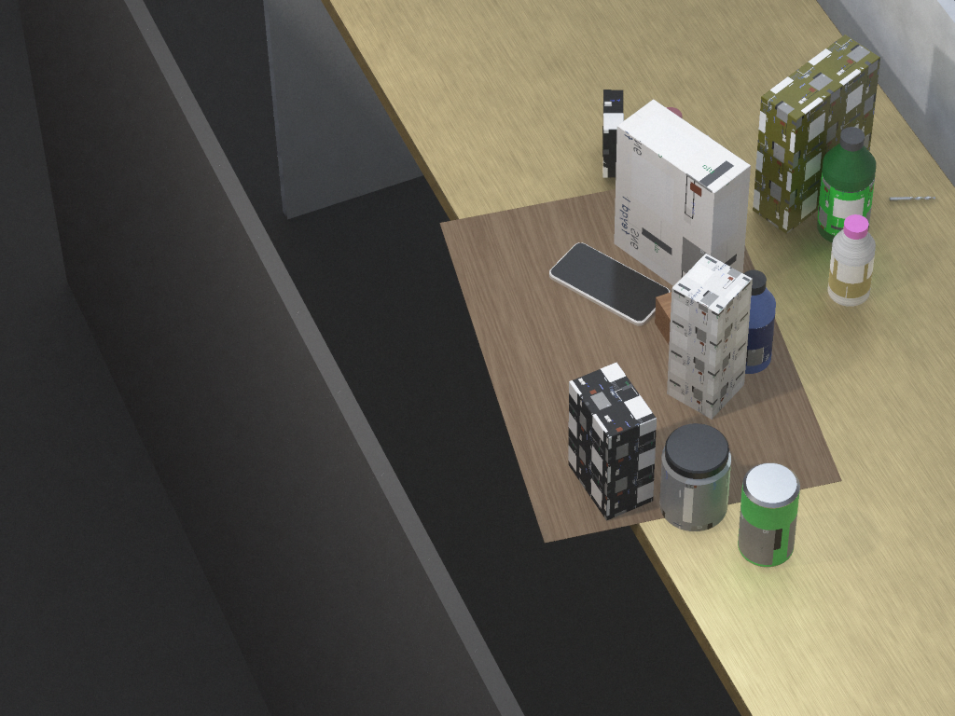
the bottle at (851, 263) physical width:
0.05 m
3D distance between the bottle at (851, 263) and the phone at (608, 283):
0.31 m
